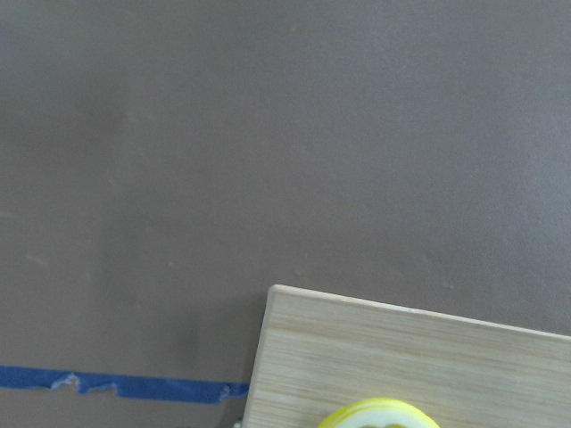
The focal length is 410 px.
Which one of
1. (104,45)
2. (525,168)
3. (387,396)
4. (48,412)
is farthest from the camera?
(104,45)

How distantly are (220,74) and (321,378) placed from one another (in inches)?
6.91

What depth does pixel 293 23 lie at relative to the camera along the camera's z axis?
0.821 feet

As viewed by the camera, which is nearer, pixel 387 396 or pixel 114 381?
pixel 387 396

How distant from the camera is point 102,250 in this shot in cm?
22.0

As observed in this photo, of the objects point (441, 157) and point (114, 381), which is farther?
point (441, 157)

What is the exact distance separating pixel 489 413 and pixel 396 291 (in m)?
0.06

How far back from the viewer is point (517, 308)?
0.20 m

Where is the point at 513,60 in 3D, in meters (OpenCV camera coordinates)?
(0.131, -0.088, 0.237)

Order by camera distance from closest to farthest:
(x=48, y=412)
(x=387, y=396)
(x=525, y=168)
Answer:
(x=387, y=396), (x=48, y=412), (x=525, y=168)

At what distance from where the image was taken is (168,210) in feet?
0.73

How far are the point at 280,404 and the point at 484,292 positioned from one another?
11.3 centimetres

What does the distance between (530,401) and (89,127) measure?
0.26 meters

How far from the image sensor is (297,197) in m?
0.22

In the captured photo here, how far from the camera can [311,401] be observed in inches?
7.08

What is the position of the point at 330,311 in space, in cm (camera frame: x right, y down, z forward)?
(2.0, 4.5, 18.9)

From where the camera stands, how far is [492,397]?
6.99 inches

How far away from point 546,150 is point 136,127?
0.747 feet

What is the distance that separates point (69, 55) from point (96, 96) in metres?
0.04

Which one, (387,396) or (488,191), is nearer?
(387,396)

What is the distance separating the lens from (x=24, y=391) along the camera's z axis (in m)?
0.20

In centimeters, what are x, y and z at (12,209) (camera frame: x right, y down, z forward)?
(-15.2, -0.1, 22.8)

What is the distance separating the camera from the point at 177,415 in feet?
0.65
